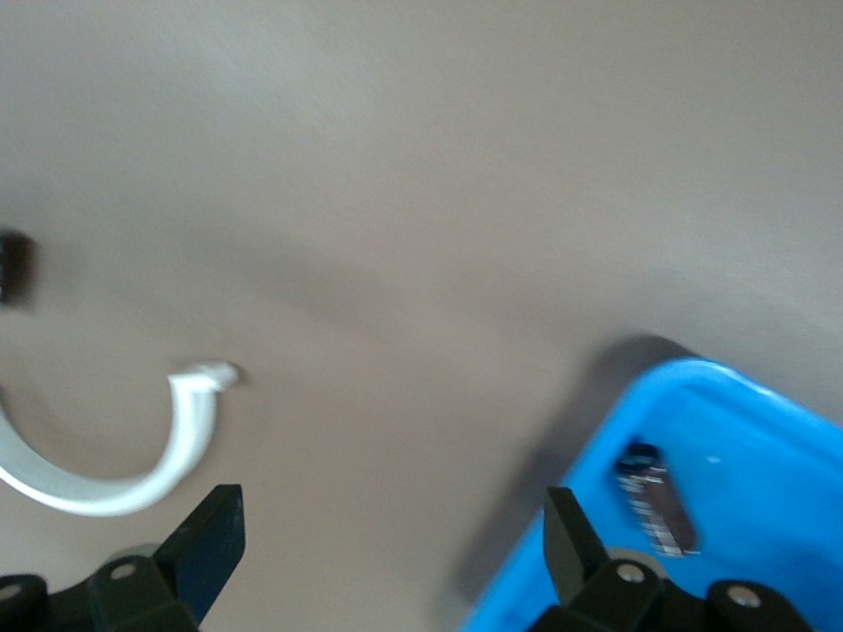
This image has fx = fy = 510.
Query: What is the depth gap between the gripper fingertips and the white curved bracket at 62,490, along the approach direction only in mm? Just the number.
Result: 168
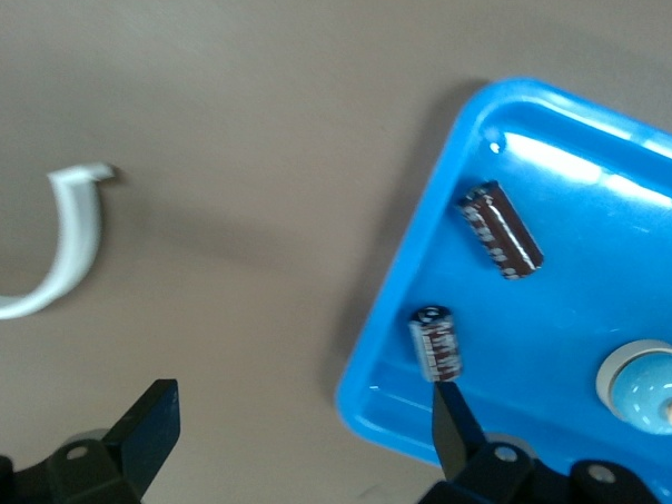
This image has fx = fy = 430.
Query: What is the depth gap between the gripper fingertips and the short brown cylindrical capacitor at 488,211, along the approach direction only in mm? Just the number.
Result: 107
